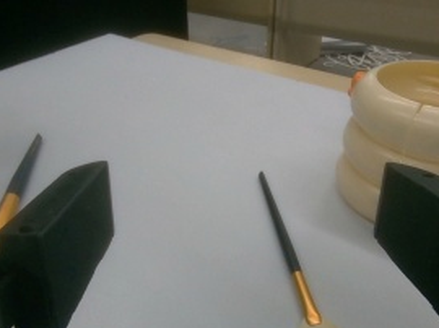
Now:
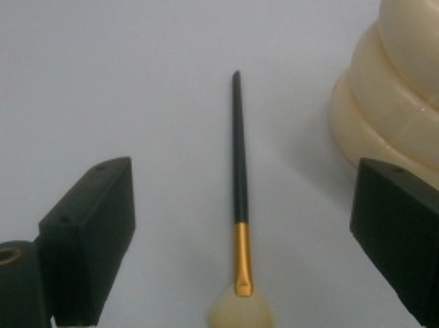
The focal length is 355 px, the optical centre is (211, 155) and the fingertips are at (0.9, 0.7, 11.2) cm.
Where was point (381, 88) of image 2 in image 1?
[369, 154]
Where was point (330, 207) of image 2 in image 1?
[362, 252]
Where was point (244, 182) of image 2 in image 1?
[289, 242]
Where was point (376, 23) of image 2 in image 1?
[352, 117]
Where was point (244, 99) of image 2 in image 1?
[272, 190]
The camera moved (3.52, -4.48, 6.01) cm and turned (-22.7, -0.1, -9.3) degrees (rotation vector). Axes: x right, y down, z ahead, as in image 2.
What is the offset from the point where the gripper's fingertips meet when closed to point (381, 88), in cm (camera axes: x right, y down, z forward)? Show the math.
Same point in image 1: (369, 154)
Lens distortion: small
Without the rotation = (369, 154) rotated by (22.7, 0.1, 9.3) degrees = (391, 35)
Parallax in y = 35 - 88 = -53 px
Pixels from centre = 35 - 155 = -120 px
Depth = (focal length * move down - pixels from centre * move ahead) / parallax = (355 * (-4.48) - (-120) * 6.01) / (-53) = (-1590.4 - (-721.2)) / (-53) = -869.2 / (-53) = 16.4 cm
Right of the camera = (x - centre x) * depth / focal length = (381 - 211) * 16.4 / 355 = 7.9 cm
Down from the camera = (y - centre y) * depth / focal length = (88 - 155) * 16.4 / 355 = -3.1 cm
From the fingertips = (right, down, depth) - fingertips = (7.9, -3.1, 16.4) - (0.9, 0.7, 11.2) = (7.0, -3.8, 5.2) cm
Between the fingers? no
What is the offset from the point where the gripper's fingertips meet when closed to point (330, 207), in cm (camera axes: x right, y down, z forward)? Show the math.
Same point in image 1: (362, 252)
Lens distortion: small
Without the rotation = (362, 252) rotated by (22.7, 0.1, 9.3) degrees = (351, 132)
Parallax in y = 132 - 207 = -75 px
Pixels from centre = 132 - 155 = -23 px
Depth = (focal length * move down - pixels from centre * move ahead) / parallax = (355 * (-4.48) - (-23) * 6.01) / (-75) = (-1590.4 - (-138.23)) / (-75) = -1452.17 / (-75) = 19.4 cm
Right of the camera = (x - centre x) * depth / focal length = (330 - 211) * 19.4 / 355 = 6.5 cm
Down from the camera = (y - centre y) * depth / focal length = (207 - 155) * 19.4 / 355 = 2.8 cm
From the fingertips = (right, down, depth) - fingertips = (6.5, 2.8, 19.4) - (0.9, 0.7, 11.2) = (5.6, 2.1, 8.2) cm
Between the fingers? no
